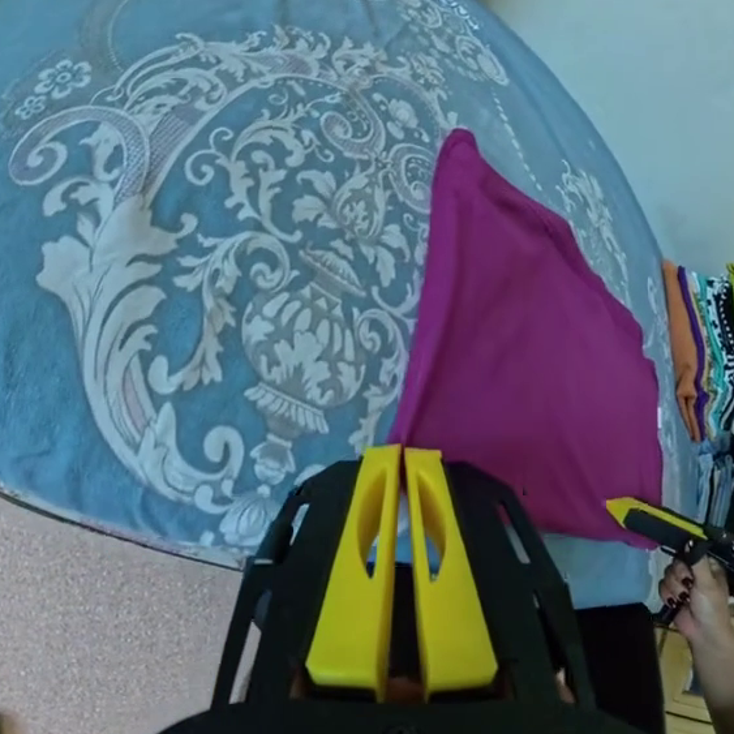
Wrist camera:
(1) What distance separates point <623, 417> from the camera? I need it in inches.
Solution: about 22 inches
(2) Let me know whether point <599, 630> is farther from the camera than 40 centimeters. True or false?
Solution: true
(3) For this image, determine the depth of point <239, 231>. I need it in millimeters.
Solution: about 254 millimeters
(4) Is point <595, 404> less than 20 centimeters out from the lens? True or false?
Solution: false
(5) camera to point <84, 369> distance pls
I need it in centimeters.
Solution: about 18 centimeters
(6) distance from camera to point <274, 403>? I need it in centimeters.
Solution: about 23 centimeters
